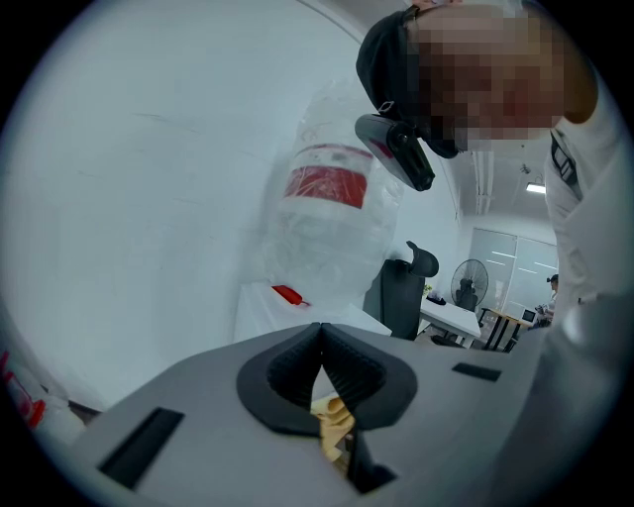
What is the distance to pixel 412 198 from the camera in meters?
0.84

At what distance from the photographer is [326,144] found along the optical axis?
0.695ft

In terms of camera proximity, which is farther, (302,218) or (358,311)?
(358,311)

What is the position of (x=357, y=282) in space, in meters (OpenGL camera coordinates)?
(0.069, -0.058, -0.255)

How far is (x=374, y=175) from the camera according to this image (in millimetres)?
215

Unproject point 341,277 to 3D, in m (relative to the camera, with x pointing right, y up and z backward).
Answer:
(0.038, -0.046, -0.240)

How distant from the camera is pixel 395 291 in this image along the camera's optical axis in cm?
74.0

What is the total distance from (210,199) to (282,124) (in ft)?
0.92

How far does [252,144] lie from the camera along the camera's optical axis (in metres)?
0.31

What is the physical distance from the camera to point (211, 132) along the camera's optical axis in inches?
9.77

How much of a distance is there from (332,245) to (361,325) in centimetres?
23.8

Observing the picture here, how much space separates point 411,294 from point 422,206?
0.65 meters

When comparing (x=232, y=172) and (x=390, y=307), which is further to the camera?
(x=390, y=307)

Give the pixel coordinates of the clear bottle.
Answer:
(331,237)

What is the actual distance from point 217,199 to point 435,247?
68.82 inches

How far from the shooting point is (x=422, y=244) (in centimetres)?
105.2

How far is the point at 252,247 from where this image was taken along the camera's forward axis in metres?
0.35

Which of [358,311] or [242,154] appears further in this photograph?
[358,311]
